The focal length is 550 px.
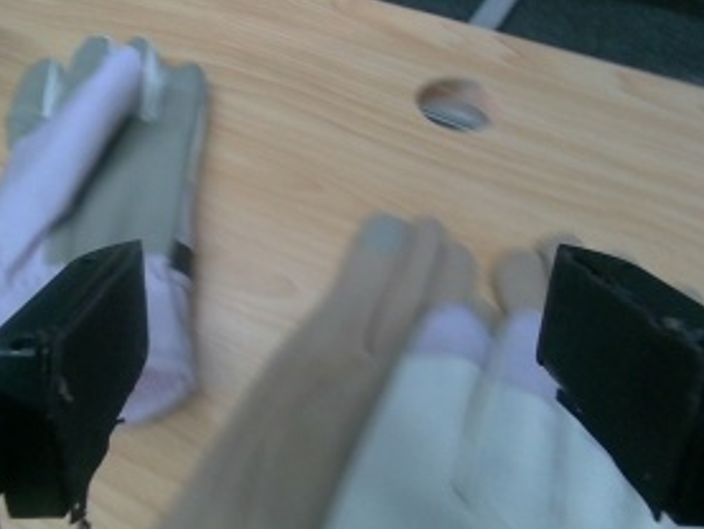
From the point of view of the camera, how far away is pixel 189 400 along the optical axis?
0.228 metres

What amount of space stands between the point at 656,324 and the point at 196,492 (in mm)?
182

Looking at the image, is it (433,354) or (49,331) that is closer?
(49,331)

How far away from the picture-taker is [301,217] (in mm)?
288

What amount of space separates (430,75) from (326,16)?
94mm

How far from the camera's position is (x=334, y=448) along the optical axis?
0.667 ft

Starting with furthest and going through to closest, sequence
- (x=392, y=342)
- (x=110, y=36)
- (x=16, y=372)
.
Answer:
(x=110, y=36) → (x=392, y=342) → (x=16, y=372)

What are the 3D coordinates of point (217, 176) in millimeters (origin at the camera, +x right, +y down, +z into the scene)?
(-75, -49, 300)

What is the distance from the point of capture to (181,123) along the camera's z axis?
11.55 inches

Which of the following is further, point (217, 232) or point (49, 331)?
point (217, 232)

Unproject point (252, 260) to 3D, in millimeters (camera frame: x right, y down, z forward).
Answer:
(-50, -2, 271)

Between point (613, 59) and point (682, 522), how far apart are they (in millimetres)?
1542

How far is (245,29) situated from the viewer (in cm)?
38.0

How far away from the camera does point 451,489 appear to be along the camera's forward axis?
17.3 cm

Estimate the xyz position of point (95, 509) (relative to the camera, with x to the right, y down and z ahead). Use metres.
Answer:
(-0.097, 0.093, 0.201)

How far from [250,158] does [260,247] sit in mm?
63

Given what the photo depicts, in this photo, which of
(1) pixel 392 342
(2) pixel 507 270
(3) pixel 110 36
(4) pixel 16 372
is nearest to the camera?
(4) pixel 16 372

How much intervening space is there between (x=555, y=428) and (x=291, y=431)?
0.092 meters

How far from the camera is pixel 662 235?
0.979 ft

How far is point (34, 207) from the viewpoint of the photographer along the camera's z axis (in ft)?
0.766

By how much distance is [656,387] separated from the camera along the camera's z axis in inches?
2.96

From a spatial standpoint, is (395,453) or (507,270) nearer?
(395,453)

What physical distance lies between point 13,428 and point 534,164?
306 mm
